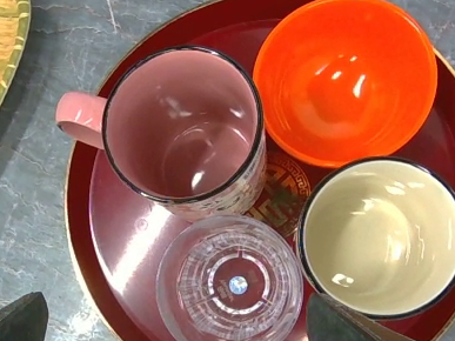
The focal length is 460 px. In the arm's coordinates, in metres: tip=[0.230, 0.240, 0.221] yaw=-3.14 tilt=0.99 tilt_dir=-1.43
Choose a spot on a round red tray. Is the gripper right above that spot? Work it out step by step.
Round red tray: at (121, 233)
Spot straight below the gripper: (233, 295)
Offset right in the image: about -0.089 m
Offset up in the image: about 0.049 m
Image right, in the arm's axes = (cos(yaw), sin(yaw)) = (cos(-3.14), sin(-3.14)) = (-1.000, -0.002)
Image up, in the arm's axes = (-sin(yaw), cos(yaw)) = (0.002, -1.000)
Move = offset right * image right + offset up * image up = -0.089 * (-1.000, -0.002) + 0.049 * (0.002, -1.000) = (0.089, -0.049) m
Target = tip + move = (0.230, 0.240) + (0.089, -0.049) = (0.319, 0.191) m
Length of the move = sqrt(0.089^2 + (-0.049)^2) = 0.102 m
Lined up (within 0.02 m)? 0.102 >= 0.02, so no
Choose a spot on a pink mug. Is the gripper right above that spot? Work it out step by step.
Pink mug: at (179, 127)
Spot straight below the gripper: (233, 295)
Offset right in the image: about -0.034 m
Offset up in the image: about 0.120 m
Image right, in the arm's axes = (cos(yaw), sin(yaw)) = (cos(-3.14), sin(-3.14)) = (-1.000, -0.002)
Image up, in the arm's axes = (-sin(yaw), cos(yaw)) = (0.002, -1.000)
Move = offset right * image right + offset up * image up = -0.034 * (-1.000, -0.002) + 0.120 * (0.002, -1.000) = (0.034, -0.120) m
Target = tip + move = (0.230, 0.240) + (0.034, -0.120) = (0.264, 0.120) m
Length of the move = sqrt(0.034^2 + (-0.120)^2) = 0.125 m
Lined up (within 0.02 m)? 0.125 >= 0.02, so no
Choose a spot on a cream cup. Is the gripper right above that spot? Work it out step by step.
Cream cup: at (383, 227)
Spot straight below the gripper: (233, 295)
Offset right in the image: about 0.106 m
Offset up in the image: about 0.046 m
Image right, in the arm's axes = (cos(yaw), sin(yaw)) = (cos(-3.14), sin(-3.14)) = (-1.000, -0.002)
Image up, in the arm's axes = (-sin(yaw), cos(yaw)) = (0.002, -1.000)
Move = offset right * image right + offset up * image up = 0.106 * (-1.000, -0.002) + 0.046 * (0.002, -1.000) = (-0.106, -0.046) m
Target = tip + move = (0.230, 0.240) + (-0.106, -0.046) = (0.124, 0.194) m
Length of the move = sqrt((-0.106)^2 + (-0.046)^2) = 0.116 m
Lined up (within 0.02 m)? 0.116 >= 0.02, so no
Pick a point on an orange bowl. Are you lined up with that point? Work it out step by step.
Orange bowl: at (346, 67)
Spot straight below the gripper: (233, 295)
Offset right in the image: about 0.082 m
Offset up in the image: about 0.152 m
Image right, in the arm's axes = (cos(yaw), sin(yaw)) = (cos(-3.14), sin(-3.14)) = (-1.000, -0.002)
Image up, in the arm's axes = (-sin(yaw), cos(yaw)) = (0.002, -1.000)
Move = offset right * image right + offset up * image up = 0.082 * (-1.000, -0.002) + 0.152 * (0.002, -1.000) = (-0.082, -0.152) m
Target = tip + move = (0.230, 0.240) + (-0.082, -0.152) = (0.148, 0.088) m
Length of the move = sqrt((-0.082)^2 + (-0.152)^2) = 0.173 m
Lined up (within 0.02 m)? 0.173 >= 0.02, so no
